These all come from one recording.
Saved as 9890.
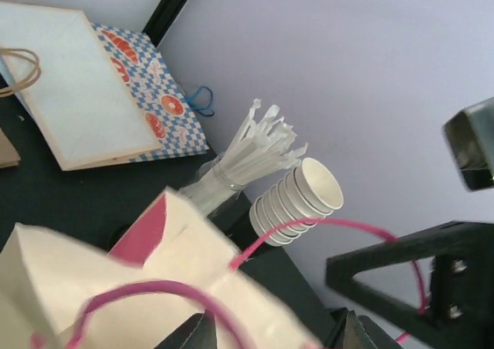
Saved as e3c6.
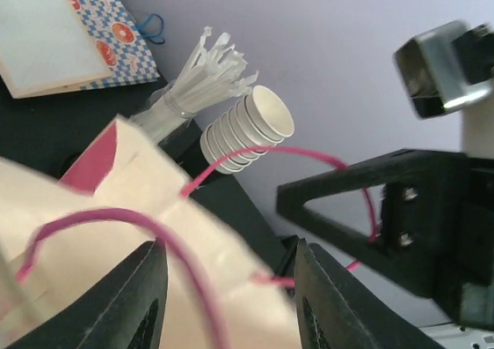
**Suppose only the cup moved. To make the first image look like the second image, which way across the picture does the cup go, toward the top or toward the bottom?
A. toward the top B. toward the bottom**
A

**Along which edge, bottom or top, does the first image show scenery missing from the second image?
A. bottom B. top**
B

